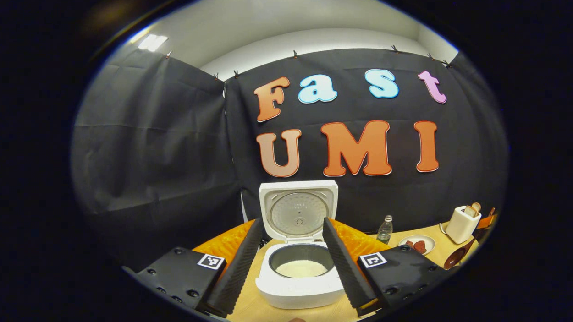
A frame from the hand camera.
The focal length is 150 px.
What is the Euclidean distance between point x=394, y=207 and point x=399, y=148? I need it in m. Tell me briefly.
The segment joining point x=394, y=207 and point x=399, y=148 has a length of 0.330 m.
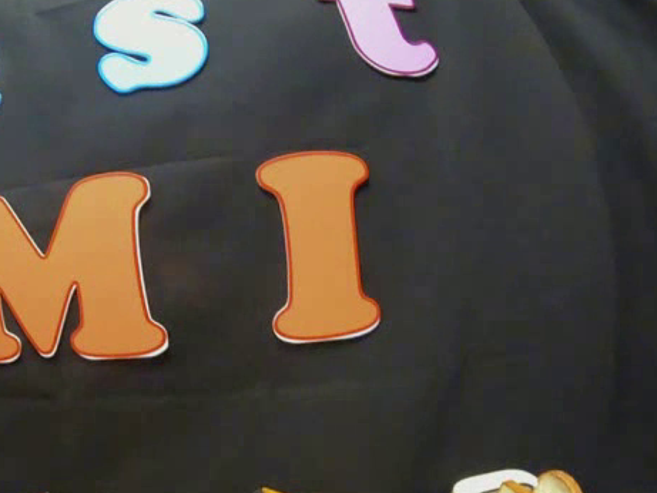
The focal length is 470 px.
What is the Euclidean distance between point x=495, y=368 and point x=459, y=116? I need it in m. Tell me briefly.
The segment joining point x=495, y=368 and point x=459, y=116 has a length of 0.475 m.
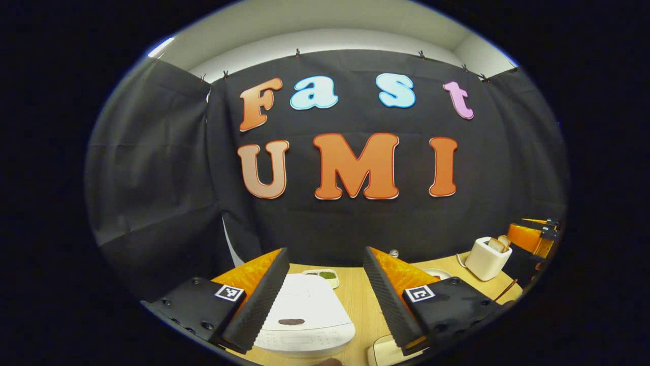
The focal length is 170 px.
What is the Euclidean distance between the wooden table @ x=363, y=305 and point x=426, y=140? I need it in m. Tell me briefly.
The segment joining the wooden table @ x=363, y=305 and point x=426, y=140 has a length of 0.754 m.
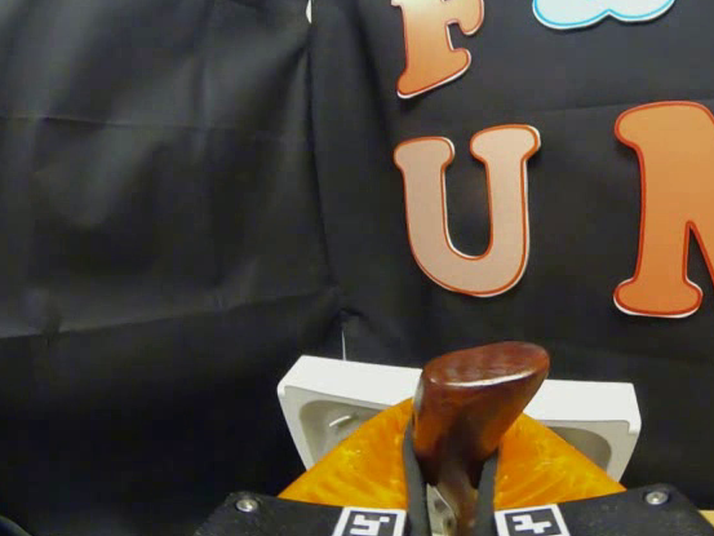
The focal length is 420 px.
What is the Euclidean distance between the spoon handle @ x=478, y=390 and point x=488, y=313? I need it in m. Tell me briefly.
The segment joining the spoon handle @ x=478, y=390 and point x=488, y=313 has a length of 0.628 m.
